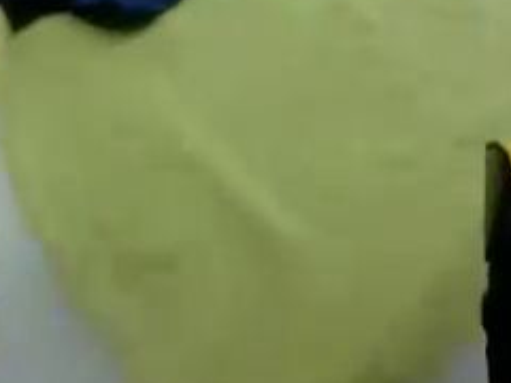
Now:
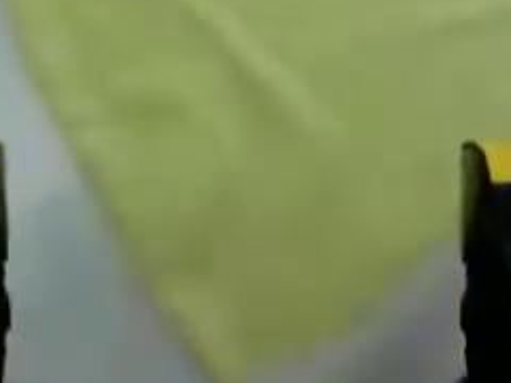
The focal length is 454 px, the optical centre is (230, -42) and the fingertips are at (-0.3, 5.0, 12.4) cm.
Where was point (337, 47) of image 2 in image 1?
[341, 179]
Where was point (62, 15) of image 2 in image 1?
[53, 167]
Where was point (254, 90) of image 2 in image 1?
[256, 235]
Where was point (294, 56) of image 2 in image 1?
[295, 190]
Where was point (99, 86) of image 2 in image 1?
[96, 243]
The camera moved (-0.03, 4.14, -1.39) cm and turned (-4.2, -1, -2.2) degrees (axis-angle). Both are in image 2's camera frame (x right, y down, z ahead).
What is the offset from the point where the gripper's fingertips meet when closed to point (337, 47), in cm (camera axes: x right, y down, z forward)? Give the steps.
Same point in image 1: (341, 179)
Lens distortion: too large to triangulate
Estimated depth ≈ 18.1 cm
Right of the camera ≈ 4.4 cm
Down from the camera ≈ 3.7 cm
From the fingertips = (right, down, depth) − fingertips = (4.4, 3.7, 18.1) − (-0.3, 5.0, 12.4) = (4.7, -1.3, 5.7) cm
Would the fingertips close on that exact spot? no
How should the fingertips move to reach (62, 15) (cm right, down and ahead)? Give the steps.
Same point in image 1: (53, 167)
Lens distortion: too large to triangulate
Estimated depth ≈ 17.0 cm
Right of the camera ≈ -6.6 cm
Down from the camera ≈ 2.3 cm
From the fingertips = (right, down, depth) − fingertips = (-6.6, 2.3, 17.0) − (-0.3, 5.0, 12.4) = (-6.3, -2.7, 4.6) cm
Would the fingertips close on that exact spot? no
